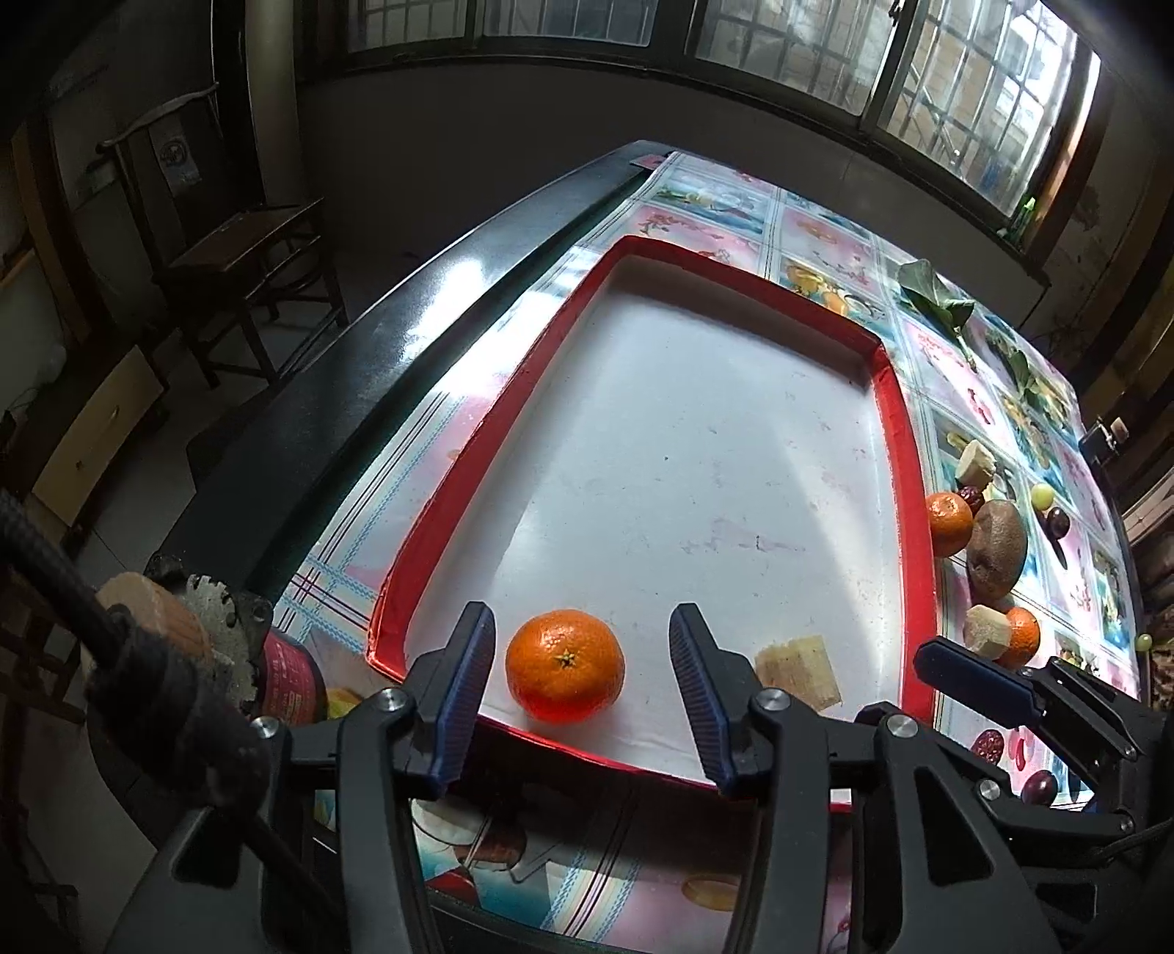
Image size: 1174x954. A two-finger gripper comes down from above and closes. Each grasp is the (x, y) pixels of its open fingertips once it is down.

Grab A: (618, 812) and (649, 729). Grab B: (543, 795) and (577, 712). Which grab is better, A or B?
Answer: A

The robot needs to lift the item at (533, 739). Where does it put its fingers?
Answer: [[464, 718], [709, 785]]

